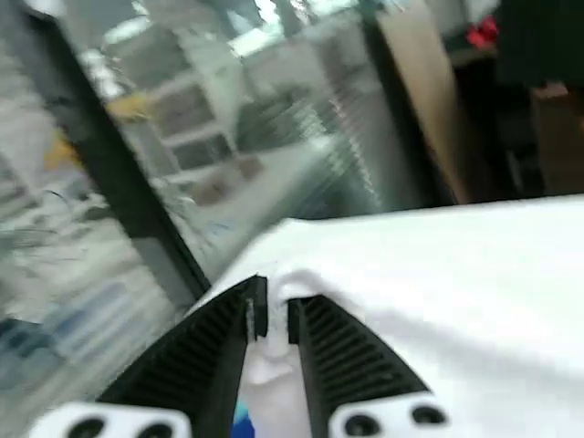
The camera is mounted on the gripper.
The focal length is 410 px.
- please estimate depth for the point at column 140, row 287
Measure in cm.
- 66.2 centimeters
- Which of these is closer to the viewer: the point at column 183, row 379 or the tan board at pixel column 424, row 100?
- The point at column 183, row 379
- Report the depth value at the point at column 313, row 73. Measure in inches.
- 41.9 inches
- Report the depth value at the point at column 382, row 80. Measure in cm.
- 132.3 centimeters
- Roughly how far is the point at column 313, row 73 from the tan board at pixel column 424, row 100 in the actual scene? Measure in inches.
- 22.8 inches
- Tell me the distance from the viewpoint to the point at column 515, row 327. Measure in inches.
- 13.9 inches
